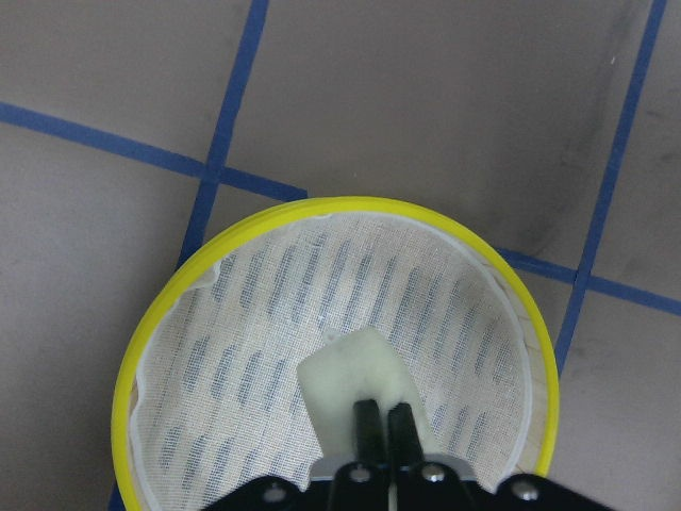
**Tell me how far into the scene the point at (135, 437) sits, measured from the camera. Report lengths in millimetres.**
about 237 mm

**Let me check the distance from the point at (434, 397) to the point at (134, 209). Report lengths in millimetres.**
about 200 mm

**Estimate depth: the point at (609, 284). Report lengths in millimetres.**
about 330 mm

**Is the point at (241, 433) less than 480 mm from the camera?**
yep

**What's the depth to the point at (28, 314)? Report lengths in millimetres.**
about 264 mm

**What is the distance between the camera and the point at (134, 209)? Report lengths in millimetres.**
about 271 mm

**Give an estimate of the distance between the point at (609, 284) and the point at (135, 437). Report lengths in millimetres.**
about 301 mm

